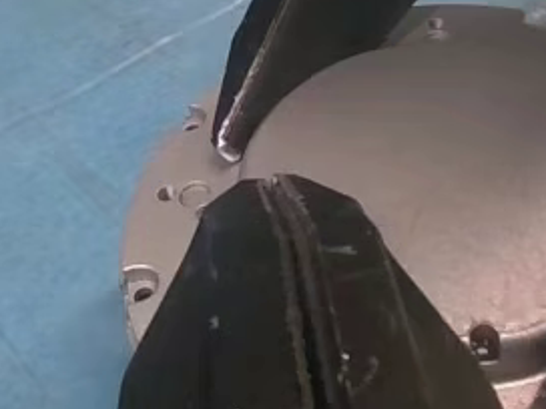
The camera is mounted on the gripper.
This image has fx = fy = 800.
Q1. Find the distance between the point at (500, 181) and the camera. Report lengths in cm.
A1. ~11 centimetres

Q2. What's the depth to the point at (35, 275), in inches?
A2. ~6 inches

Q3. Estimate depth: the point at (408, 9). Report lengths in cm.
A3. ~14 centimetres

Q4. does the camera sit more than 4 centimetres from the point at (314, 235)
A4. Yes

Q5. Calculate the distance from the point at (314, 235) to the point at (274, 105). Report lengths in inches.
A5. ~2 inches

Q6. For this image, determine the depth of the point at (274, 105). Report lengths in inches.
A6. ~5 inches

